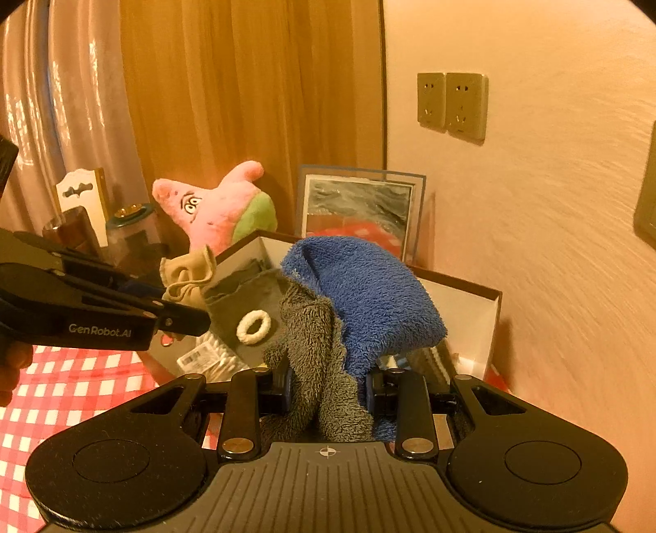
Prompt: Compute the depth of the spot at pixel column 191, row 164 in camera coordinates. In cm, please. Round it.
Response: 52 centimeters.

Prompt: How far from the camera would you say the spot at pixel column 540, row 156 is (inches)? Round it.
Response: 9 inches.

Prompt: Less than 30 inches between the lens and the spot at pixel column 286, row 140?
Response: Yes.

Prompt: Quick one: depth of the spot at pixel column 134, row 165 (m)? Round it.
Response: 1.16 meters.

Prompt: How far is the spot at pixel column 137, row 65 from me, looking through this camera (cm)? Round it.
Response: 37 centimeters.

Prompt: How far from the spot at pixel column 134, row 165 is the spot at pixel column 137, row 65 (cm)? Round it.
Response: 98 centimeters.

